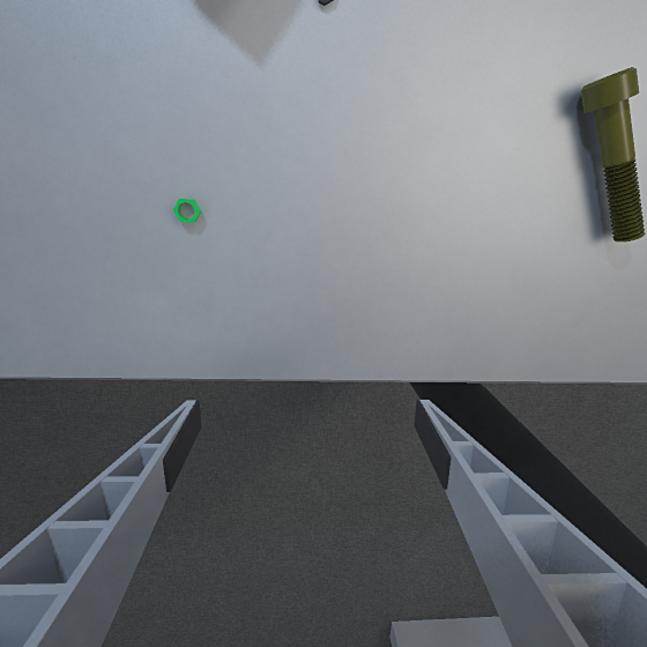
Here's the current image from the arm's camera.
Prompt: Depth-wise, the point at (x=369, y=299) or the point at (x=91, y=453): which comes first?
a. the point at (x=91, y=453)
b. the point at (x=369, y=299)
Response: b

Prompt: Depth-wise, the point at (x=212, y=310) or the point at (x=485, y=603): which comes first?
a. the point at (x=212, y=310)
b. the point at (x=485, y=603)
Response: a

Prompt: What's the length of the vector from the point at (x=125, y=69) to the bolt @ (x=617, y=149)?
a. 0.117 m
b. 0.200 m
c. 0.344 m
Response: b

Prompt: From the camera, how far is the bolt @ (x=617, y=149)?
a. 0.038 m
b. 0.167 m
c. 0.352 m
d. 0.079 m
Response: b

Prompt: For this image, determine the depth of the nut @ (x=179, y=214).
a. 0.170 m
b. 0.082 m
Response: a

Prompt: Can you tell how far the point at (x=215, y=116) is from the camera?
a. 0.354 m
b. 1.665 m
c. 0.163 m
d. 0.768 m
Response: c

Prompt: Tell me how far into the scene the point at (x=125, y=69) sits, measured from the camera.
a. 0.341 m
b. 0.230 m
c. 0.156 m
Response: c

